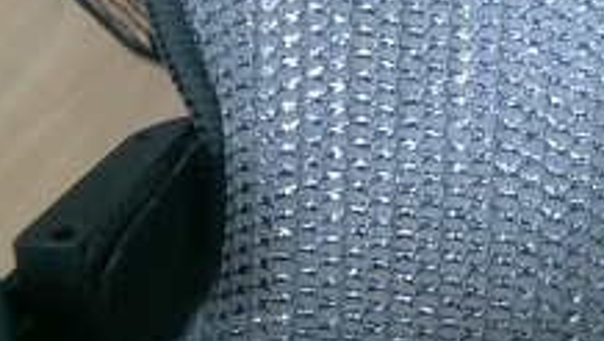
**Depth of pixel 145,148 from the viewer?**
Roughly 8.4 cm.

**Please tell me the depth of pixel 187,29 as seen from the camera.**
Roughly 8.2 cm.

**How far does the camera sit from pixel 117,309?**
Roughly 6.8 cm.

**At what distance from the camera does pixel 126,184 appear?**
Roughly 7.5 cm.

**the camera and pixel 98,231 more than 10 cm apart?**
Nope.

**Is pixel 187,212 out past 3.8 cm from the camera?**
Yep.

